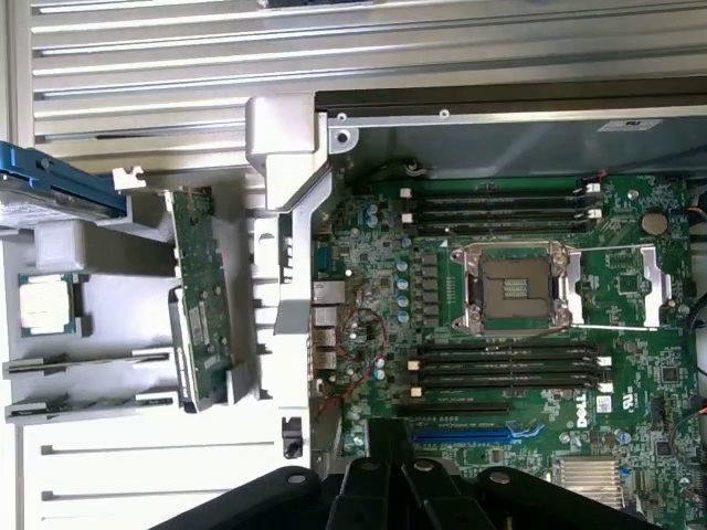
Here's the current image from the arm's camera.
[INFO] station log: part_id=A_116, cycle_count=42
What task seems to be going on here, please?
Assembling or disassembling a computer

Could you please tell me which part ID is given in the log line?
The part ID in the log line is A_116.

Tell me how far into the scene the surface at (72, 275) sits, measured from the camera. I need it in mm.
The distance from the camera to the surface at (72, 275) is 371 mm.

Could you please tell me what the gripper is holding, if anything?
The gripper does not appear to be holding anything.

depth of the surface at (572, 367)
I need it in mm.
From the lens, the surface at (572, 367) is about 346 mm away.

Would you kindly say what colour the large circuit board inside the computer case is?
The large circuit board is green.

